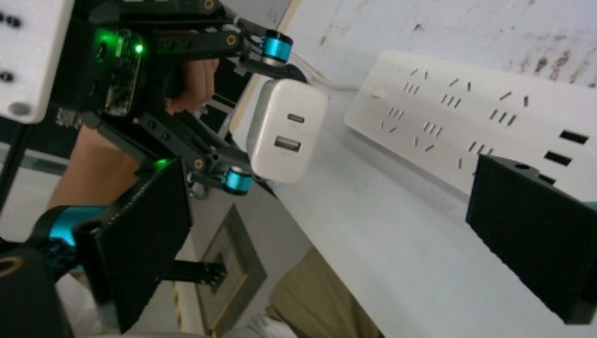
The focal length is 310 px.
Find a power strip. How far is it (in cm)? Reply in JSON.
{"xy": [478, 120], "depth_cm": 21.6}
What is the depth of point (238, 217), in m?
1.843
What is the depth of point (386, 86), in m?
0.292
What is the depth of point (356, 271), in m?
0.289
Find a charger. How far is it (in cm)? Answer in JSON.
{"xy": [285, 130], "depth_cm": 14.4}
